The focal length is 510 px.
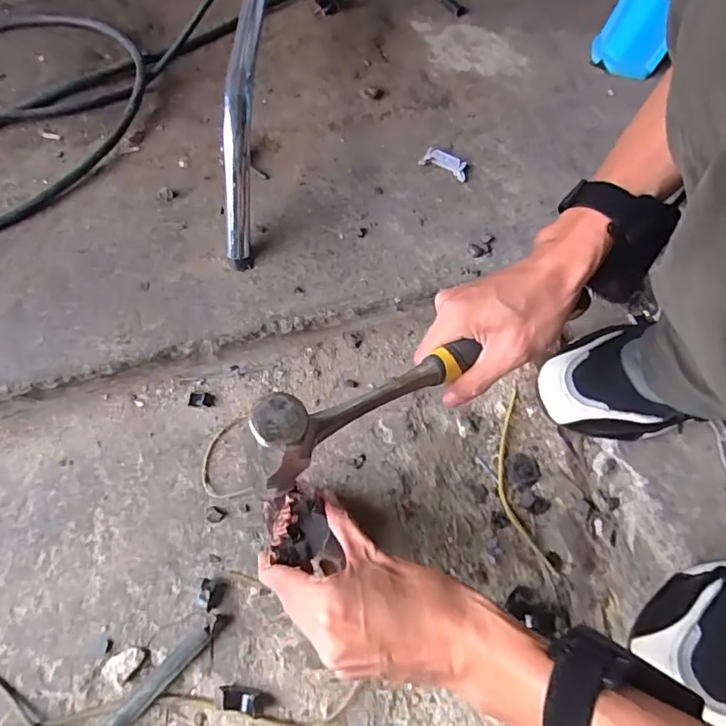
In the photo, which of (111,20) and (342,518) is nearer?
(342,518)

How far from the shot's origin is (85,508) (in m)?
0.440

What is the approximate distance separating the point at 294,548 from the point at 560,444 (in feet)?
0.926

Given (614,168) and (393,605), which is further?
(614,168)

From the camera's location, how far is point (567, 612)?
0.475 m

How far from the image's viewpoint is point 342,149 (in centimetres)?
58.2

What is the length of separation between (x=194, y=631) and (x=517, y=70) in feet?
2.412

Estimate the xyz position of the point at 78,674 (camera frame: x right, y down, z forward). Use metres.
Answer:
(-0.220, 0.236, 0.396)

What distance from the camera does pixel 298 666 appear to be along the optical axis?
16.40 inches

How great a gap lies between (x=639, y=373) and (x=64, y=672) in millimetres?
532

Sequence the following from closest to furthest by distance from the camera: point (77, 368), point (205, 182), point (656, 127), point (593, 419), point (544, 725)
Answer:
point (544, 725) < point (656, 127) < point (77, 368) < point (593, 419) < point (205, 182)

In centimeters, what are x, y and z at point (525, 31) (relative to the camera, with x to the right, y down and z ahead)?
(22.7, -47.3, 70.9)

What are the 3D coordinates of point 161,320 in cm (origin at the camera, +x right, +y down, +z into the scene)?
(-19.1, -4.2, 46.4)

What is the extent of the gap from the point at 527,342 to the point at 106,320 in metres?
0.366

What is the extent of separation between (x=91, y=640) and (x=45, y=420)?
0.192 m

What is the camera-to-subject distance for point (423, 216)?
21.48 inches

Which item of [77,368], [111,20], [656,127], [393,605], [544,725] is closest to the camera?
[544,725]

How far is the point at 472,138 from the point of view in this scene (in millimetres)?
602

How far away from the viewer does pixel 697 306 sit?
0.936ft

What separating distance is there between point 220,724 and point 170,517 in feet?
0.503

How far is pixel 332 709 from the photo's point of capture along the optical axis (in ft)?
1.343

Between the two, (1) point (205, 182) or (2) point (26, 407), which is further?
(1) point (205, 182)

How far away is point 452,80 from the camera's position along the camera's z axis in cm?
64.6
